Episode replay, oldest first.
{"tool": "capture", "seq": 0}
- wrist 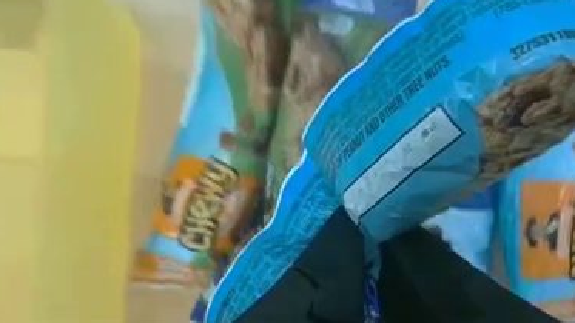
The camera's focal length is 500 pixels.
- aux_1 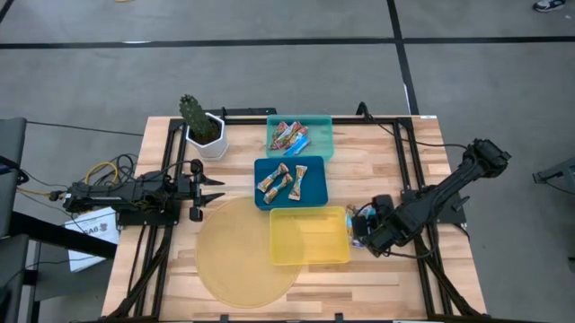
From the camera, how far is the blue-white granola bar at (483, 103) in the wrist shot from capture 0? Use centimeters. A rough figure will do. About 7 centimeters.
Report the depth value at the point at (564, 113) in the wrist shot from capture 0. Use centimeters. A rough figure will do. About 7 centimeters.
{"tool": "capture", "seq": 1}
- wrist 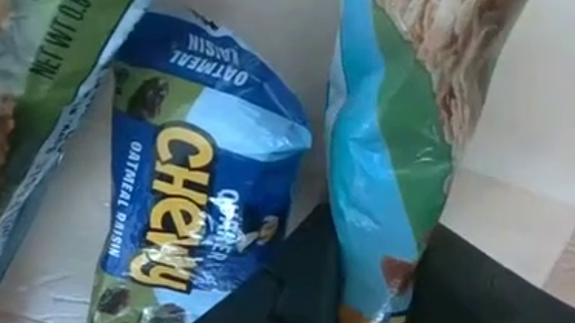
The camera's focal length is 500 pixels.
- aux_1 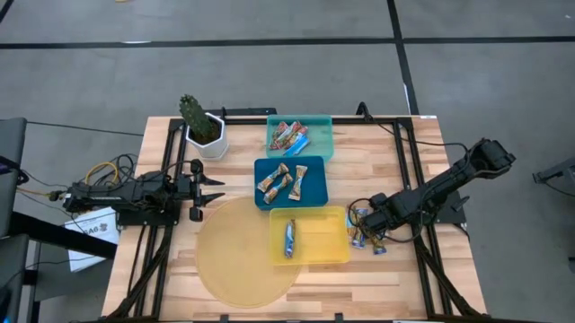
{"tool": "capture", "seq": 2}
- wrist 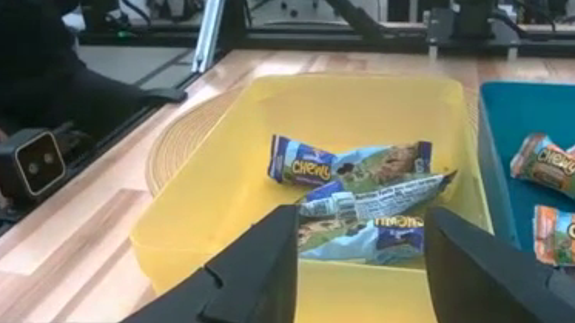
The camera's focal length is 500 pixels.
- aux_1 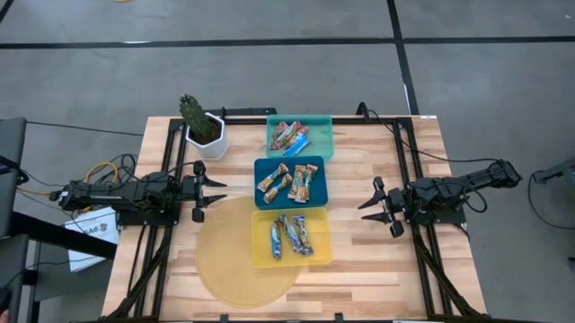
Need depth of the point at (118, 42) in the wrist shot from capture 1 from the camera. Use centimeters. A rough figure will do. About 8 centimeters.
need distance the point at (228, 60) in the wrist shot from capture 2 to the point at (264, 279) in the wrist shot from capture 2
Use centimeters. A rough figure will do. About 70 centimeters.
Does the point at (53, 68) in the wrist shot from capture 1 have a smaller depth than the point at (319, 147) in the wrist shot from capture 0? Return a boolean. True
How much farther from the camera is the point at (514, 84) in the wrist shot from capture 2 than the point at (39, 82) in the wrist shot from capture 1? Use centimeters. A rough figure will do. 33 centimeters.
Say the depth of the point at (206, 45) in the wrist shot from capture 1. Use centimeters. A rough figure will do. About 8 centimeters.
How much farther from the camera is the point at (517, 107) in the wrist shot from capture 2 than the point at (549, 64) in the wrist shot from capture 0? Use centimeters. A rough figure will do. 35 centimeters.
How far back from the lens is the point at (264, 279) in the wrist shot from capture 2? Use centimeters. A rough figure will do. About 7 centimeters.
